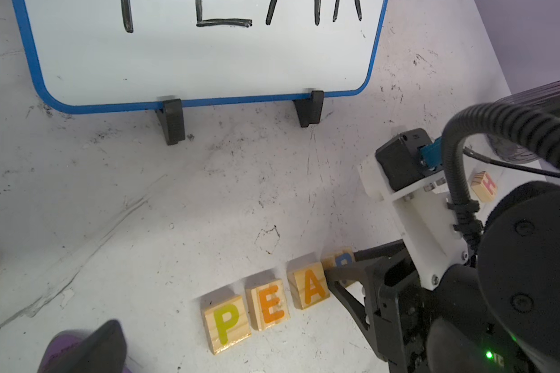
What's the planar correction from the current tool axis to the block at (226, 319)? 0.040 meters to the left; 0.108 meters down
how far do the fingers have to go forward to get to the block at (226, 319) ~0.090 meters
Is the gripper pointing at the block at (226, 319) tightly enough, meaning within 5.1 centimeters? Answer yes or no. no
